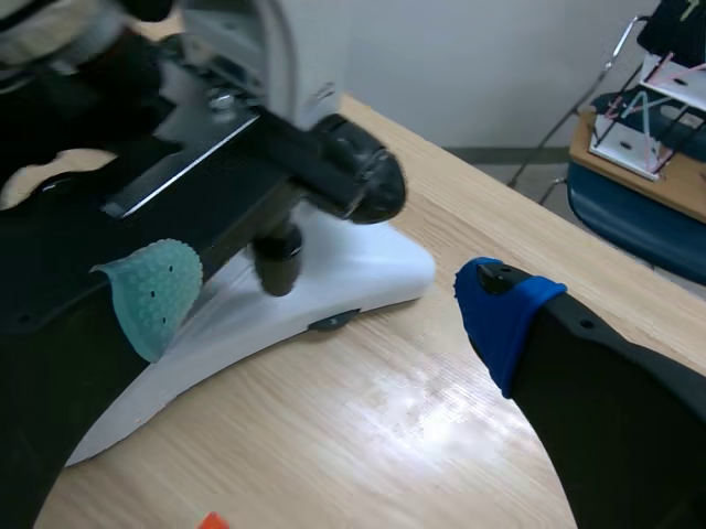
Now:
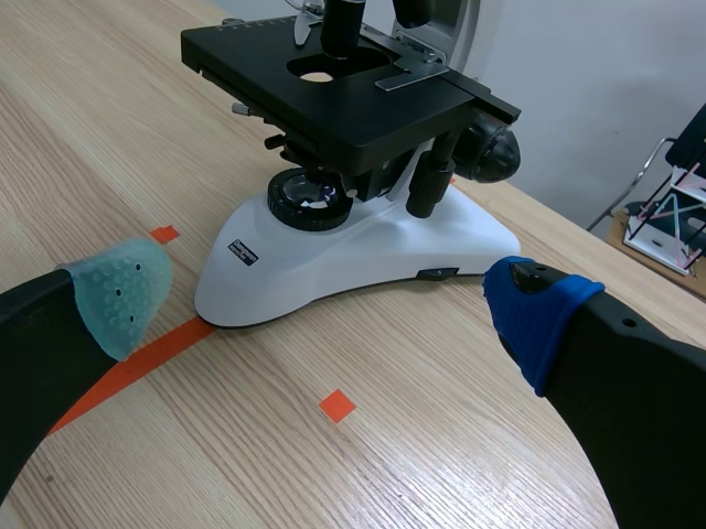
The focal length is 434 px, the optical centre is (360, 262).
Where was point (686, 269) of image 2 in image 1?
[655, 173]
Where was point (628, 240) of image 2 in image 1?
[593, 148]
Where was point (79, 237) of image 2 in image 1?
out of view
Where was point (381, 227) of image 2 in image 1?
[239, 301]
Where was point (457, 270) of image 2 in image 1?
[358, 311]
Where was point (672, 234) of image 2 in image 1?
[642, 132]
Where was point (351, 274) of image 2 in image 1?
[211, 365]
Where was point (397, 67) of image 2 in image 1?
[161, 141]
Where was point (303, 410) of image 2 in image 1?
out of view
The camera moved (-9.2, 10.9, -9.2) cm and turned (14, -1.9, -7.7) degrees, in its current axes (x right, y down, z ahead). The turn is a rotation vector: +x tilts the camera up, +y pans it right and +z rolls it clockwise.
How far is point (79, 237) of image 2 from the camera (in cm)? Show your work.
In image 1: out of view, so can't triangulate
Estimated depth ≈ 36.1 cm
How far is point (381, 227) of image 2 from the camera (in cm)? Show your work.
In image 1: (239, 301)
Lens distortion: small
Without the rotation = (239, 301) rotated by (-14, 1.9, 7.7) degrees = (237, 395)
Disparity in y = 395 - 227 = 168 px
Pixels from centre = 395 - 262 = 133 px
Depth = (focal length · move down - pixels from centre · move ahead) / disparity = (434 · 10.9 - 133 · (-9.2)) / 168 = (4730.6 - (-1223.6)) / 168 = 5954.2 / 168 = 35.4 cm
